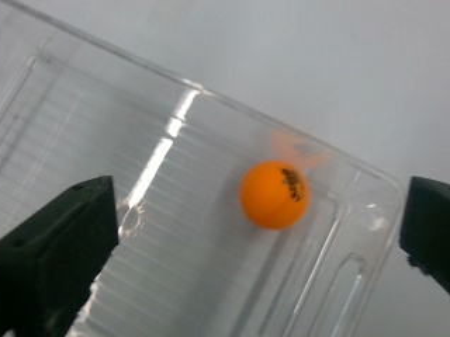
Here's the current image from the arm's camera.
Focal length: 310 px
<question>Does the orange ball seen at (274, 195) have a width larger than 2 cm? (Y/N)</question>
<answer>Y</answer>
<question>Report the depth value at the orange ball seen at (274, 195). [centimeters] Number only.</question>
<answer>16.2</answer>
